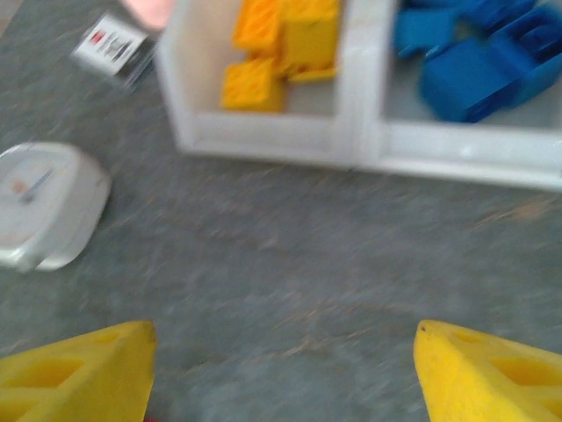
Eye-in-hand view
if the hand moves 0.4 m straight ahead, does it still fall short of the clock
no
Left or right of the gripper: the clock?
left
